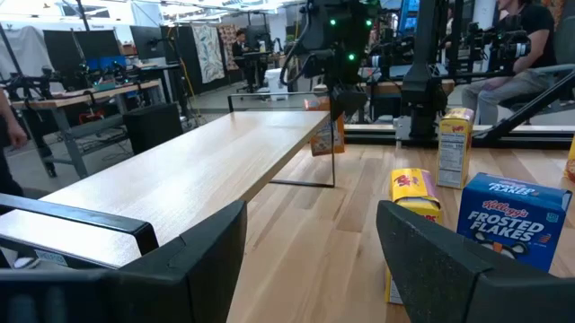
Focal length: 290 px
If this photo were flipped horizontally, which side would the blue cereal box located at (512, 210) be on, right or left?
Left
Relative to the yellow box located at (455, 125), is steering to the left a move toward or away from it?
Away from
